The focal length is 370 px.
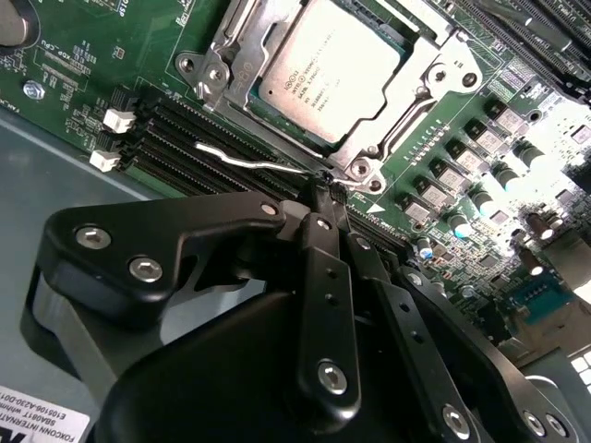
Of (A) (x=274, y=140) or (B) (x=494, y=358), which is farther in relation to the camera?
(A) (x=274, y=140)

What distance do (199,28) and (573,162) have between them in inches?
6.42

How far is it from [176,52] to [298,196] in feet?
0.245

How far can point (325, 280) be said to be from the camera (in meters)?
0.089

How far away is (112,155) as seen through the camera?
0.152m

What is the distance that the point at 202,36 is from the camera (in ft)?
0.453

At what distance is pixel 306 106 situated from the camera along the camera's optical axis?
5.58 inches

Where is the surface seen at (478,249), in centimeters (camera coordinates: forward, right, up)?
(18.3, 9.3, -1.5)

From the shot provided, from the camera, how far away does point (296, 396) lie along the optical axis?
0.198 feet

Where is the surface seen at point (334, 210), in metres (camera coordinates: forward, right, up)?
(0.139, 0.015, 0.003)

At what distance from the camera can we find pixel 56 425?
0.096 meters

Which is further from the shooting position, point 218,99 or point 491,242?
point 491,242

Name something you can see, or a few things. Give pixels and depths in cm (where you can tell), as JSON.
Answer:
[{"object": "cpu cover", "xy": [411, 92], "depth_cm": 13.7}, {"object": "thin wire locking lever", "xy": [250, 163]}]

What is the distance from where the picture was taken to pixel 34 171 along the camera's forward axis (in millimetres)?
164

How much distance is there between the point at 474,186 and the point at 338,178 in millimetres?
61

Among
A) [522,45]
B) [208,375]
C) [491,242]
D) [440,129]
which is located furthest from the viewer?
[491,242]

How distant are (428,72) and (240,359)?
0.393 feet

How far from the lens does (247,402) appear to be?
6.1 centimetres
